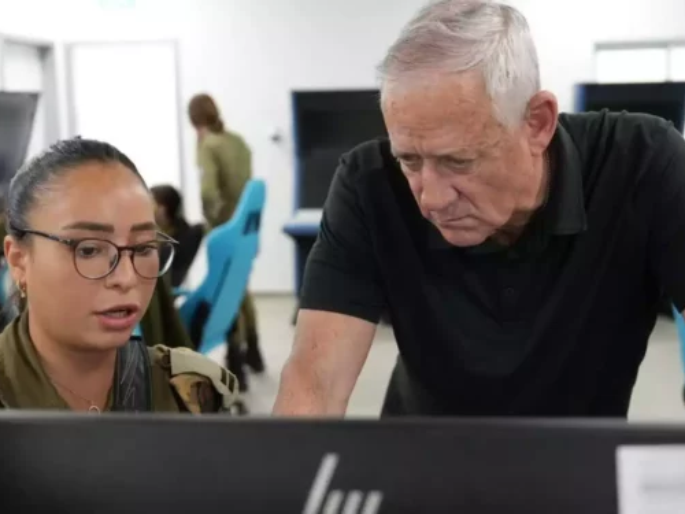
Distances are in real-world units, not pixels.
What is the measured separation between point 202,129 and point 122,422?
5175mm

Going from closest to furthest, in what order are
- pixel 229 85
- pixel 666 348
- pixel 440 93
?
1. pixel 440 93
2. pixel 666 348
3. pixel 229 85

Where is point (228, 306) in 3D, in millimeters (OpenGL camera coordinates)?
(-431, -186, -3320)

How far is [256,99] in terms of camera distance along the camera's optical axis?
22.7ft

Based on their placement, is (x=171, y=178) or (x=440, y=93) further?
(x=171, y=178)

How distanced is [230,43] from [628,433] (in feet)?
22.1

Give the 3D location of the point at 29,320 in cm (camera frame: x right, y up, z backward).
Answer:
(-43, -9, -120)

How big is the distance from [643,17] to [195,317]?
4.94m

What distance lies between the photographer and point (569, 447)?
1.59ft

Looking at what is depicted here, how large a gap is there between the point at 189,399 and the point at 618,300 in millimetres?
612

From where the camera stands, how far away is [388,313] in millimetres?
1305

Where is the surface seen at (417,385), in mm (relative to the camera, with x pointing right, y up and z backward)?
(111, -191, -1318)

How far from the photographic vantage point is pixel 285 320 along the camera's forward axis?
6285 millimetres

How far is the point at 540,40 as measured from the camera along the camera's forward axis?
667 cm

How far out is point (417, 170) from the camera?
1.02 meters

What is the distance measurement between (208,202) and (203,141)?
0.38 metres

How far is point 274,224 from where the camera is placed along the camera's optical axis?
23.4ft

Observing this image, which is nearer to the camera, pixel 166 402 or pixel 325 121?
pixel 166 402

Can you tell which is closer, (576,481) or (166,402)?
(576,481)

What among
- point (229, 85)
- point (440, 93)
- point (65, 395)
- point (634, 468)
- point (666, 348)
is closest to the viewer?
point (634, 468)

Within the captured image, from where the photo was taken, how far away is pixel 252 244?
356 cm

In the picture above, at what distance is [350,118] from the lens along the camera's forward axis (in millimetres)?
5597

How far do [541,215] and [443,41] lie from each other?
33cm
